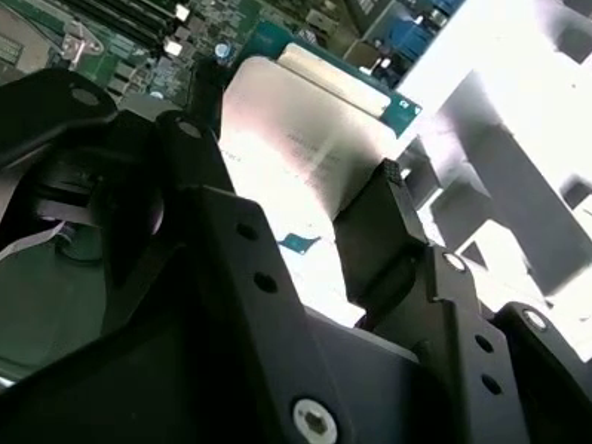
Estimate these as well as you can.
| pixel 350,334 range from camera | 95 mm |
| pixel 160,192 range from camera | 103 mm |
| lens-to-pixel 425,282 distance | 120 mm |
